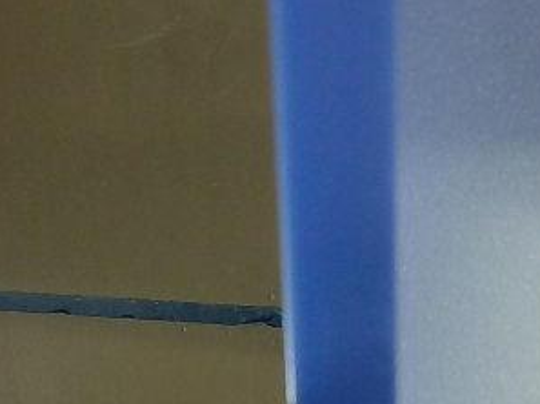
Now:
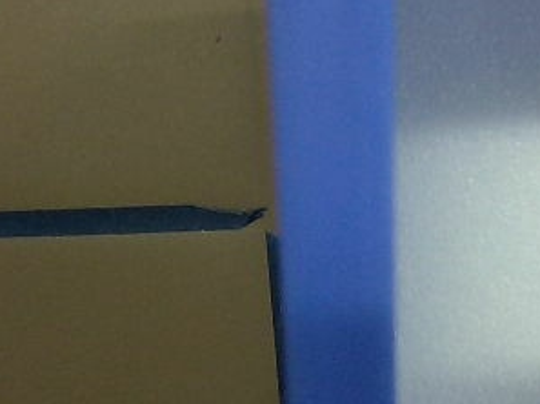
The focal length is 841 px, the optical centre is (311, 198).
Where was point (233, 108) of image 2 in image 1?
out of view
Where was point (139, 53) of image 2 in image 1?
out of view
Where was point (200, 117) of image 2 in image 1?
out of view
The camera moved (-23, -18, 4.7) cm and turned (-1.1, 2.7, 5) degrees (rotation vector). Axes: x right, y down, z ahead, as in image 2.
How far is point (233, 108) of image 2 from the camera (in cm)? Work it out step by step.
In image 1: out of view, so can't triangulate
Estimated depth ≈ 28.8 cm
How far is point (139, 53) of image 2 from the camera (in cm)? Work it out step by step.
In image 1: out of view, so can't triangulate
Estimated depth ≈ 28.5 cm
